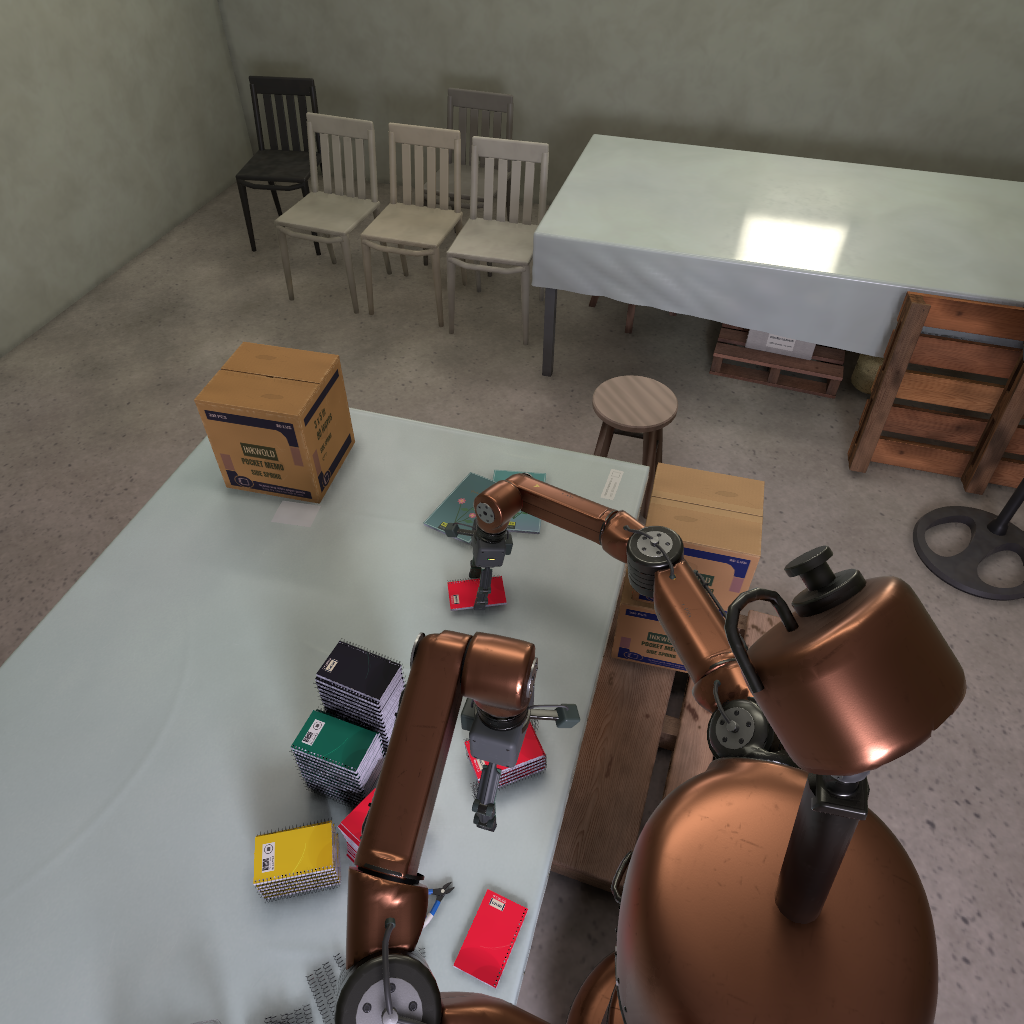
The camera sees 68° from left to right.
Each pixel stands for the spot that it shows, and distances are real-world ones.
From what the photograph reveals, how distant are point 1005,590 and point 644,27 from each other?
11.036 feet

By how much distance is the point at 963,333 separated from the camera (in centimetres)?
287.6

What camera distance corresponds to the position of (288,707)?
5.069ft

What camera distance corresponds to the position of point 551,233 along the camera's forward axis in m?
3.09

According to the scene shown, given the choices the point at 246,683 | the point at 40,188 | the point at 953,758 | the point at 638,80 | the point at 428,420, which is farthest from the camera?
the point at 638,80

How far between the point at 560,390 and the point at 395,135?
1.52m

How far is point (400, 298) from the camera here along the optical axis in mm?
4109

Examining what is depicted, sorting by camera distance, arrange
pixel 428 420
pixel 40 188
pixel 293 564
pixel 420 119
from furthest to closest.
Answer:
pixel 420 119 > pixel 40 188 > pixel 428 420 > pixel 293 564

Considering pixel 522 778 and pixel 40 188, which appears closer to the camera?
pixel 522 778

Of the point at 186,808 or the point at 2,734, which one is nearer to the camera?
the point at 186,808

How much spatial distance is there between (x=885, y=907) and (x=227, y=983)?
3.237 ft

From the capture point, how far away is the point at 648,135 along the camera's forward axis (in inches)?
175.31

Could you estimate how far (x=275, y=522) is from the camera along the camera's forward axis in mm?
1905

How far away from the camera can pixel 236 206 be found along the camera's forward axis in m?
4.89

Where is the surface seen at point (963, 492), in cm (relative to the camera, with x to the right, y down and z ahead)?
(183.0, -7.9, 308.0)

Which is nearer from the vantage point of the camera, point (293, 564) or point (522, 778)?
point (522, 778)

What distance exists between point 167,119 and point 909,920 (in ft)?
16.87

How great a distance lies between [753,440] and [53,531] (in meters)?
2.86

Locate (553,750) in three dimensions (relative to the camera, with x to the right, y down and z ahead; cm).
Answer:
(8.1, 46.5, 148.3)

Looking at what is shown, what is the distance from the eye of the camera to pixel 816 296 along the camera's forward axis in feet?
9.64

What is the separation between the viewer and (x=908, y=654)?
1.794 feet

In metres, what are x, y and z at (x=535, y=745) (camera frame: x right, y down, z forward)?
(0.043, 0.432, 1.405)

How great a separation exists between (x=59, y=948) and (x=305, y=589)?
2.583 ft
